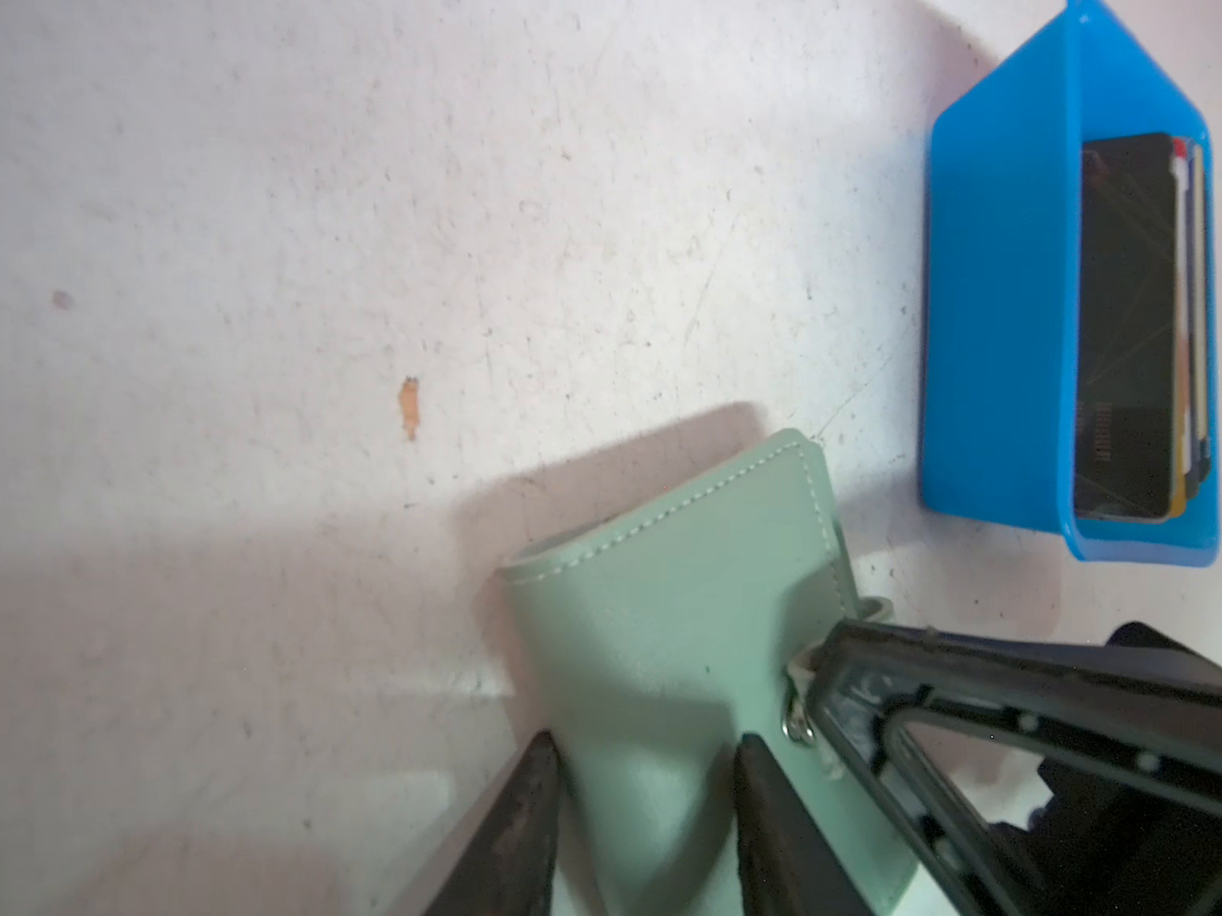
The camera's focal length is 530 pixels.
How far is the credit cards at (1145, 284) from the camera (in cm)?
13.2
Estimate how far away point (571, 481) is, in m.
0.101
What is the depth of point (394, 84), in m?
0.089
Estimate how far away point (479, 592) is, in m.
0.092
